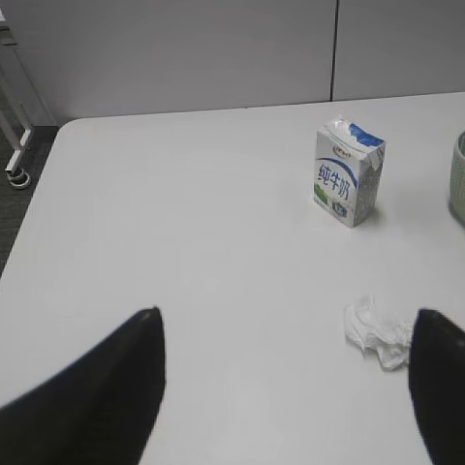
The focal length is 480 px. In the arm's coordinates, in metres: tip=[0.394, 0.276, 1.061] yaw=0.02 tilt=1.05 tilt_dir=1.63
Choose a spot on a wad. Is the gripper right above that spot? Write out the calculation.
Wad: pixel (376, 333)
Going straight down, the gripper lands: below the picture
Gap right in the picture ≈ 0.062 m
Gap up in the picture ≈ 0.125 m
Picture right, in the arm's axes = (cos(yaw), sin(yaw)) = (cos(0.02), sin(0.02)) = (1.000, 0.020)
Picture up, in the arm's axes = (-sin(yaw), cos(yaw)) = (-0.020, 1.000)
Move = gap right * picture right + gap up * picture up = 0.062 * (1.000, 0.020) + 0.125 * (-0.020, 1.000) = (0.059, 0.126) m
Goal = tip + move = (0.394, 0.276) + (0.059, 0.126) = (0.453, 0.402) m
Distance to move = sqrt(0.059^2 + 0.126^2) = 0.139 m
Lined up (within 0.02 m)? 0.139 >= 0.02, so no
